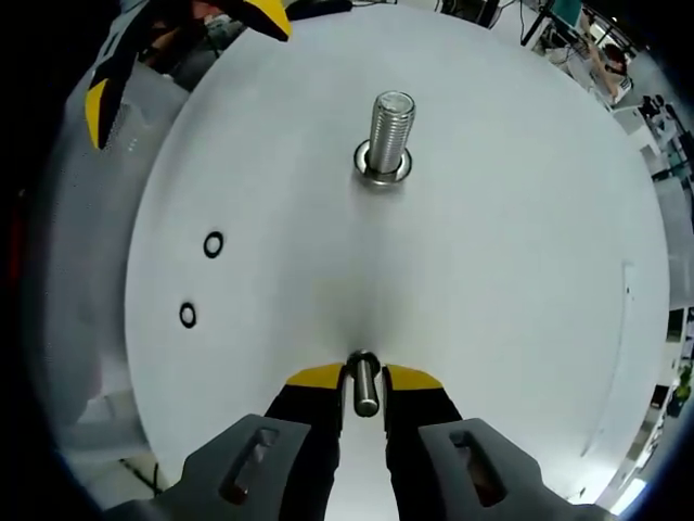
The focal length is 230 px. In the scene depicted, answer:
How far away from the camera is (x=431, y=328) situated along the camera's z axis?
0.434 feet

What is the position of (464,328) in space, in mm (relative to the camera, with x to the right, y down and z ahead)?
(70, 40, 132)

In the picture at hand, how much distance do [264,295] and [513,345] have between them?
17.5 cm

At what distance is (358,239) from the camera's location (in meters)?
0.139

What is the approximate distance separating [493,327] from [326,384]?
0.117m

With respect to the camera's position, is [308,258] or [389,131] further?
[308,258]

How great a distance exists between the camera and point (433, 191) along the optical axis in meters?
0.144

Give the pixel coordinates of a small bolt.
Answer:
(363, 389)

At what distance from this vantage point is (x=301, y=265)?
0.449ft

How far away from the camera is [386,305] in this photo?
13.4 centimetres

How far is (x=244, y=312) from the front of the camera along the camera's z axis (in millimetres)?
133

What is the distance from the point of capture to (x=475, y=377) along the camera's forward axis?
12.8cm

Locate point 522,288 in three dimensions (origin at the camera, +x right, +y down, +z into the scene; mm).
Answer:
(122, 17, 135)

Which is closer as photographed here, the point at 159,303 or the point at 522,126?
the point at 159,303

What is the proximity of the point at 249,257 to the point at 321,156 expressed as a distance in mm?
84

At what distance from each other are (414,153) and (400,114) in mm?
73

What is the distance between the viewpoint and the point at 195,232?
0.140m

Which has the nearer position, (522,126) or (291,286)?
(291,286)
